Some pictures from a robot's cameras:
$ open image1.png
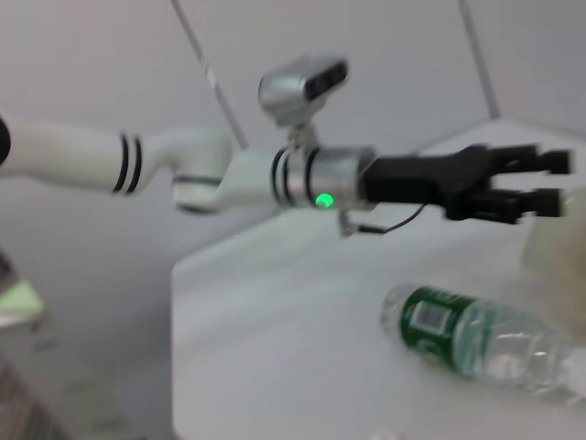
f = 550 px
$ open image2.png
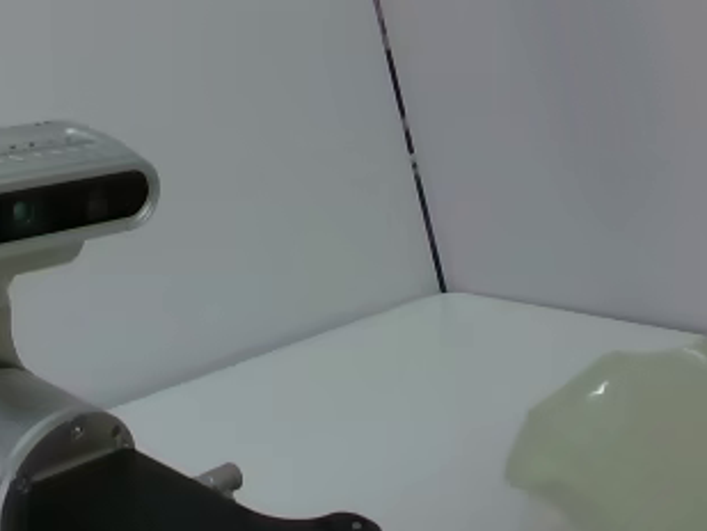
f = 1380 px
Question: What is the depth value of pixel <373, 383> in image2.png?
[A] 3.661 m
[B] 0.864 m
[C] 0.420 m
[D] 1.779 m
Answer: [B] 0.864 m

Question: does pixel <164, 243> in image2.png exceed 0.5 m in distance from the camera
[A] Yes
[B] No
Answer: [A] Yes

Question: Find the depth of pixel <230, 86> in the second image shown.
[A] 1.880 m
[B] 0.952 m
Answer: [B] 0.952 m

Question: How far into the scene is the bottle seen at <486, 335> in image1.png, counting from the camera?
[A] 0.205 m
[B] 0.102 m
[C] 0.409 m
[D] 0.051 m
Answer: [C] 0.409 m

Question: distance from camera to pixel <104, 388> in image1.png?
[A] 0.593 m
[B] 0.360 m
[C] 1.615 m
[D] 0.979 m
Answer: [D] 0.979 m

